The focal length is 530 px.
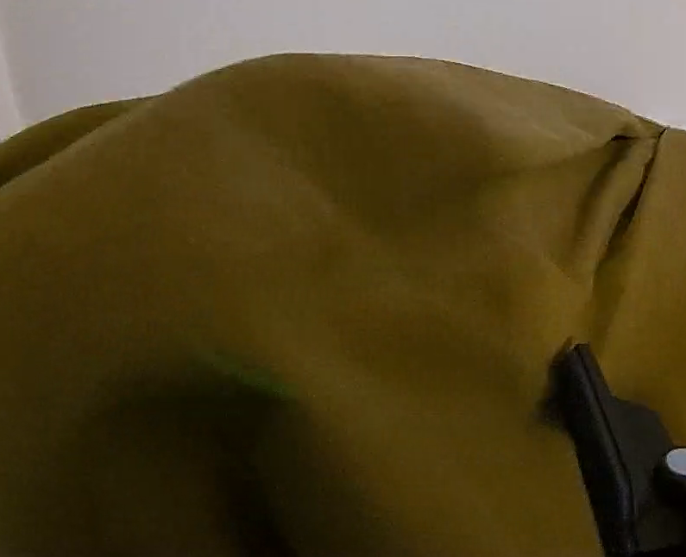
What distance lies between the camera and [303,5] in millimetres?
322

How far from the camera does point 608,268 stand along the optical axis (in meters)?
0.126

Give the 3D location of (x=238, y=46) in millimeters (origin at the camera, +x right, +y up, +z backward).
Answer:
(-87, 174, -381)

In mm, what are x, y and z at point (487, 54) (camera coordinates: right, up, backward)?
(76, 123, -269)

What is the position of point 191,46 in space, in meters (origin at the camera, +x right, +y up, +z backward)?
(-0.138, 0.191, -0.414)

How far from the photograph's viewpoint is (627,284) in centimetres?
12.2

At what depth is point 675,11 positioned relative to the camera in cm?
19.2

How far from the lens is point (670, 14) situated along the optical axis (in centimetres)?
19.4

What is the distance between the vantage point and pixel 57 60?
0.596 metres

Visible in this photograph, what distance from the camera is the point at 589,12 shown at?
218 mm

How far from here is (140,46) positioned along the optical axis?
1.515ft

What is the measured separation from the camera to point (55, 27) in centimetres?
55.3

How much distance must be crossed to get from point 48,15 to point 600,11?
644mm
